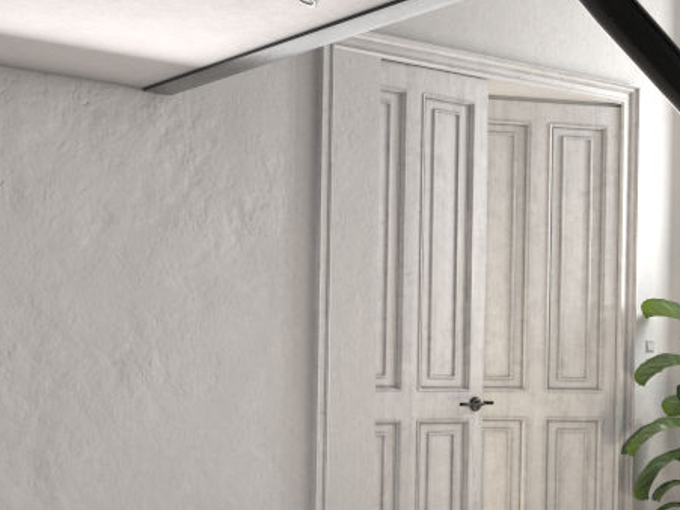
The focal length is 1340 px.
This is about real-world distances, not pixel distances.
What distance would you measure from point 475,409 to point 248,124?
209 cm

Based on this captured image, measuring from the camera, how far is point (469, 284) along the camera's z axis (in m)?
7.52

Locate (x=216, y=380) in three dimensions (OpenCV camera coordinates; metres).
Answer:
(-0.60, 0.61, 6.48)

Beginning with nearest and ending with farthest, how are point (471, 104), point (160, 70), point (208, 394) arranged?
point (160, 70) < point (208, 394) < point (471, 104)

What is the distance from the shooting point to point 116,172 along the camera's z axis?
6240 millimetres

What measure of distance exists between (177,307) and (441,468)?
1892mm

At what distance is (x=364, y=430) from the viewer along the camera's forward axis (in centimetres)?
699

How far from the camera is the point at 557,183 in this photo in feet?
26.9

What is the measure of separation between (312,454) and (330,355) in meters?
0.52

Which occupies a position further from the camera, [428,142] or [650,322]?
[650,322]

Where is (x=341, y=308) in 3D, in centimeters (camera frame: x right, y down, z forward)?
(1, 28, 695)

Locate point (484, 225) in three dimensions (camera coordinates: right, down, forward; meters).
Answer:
(0.82, -0.16, 7.61)

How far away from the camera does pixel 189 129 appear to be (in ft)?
21.3

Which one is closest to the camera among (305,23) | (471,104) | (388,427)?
(305,23)

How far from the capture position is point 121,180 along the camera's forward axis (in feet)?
20.5

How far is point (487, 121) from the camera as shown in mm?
7665

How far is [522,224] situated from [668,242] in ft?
3.42

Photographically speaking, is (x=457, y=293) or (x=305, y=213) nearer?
(x=305, y=213)

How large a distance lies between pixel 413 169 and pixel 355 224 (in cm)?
52

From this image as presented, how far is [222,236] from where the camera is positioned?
258 inches

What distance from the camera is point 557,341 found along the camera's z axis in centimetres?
811

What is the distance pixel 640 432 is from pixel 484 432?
0.91 metres

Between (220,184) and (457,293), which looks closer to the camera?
(220,184)
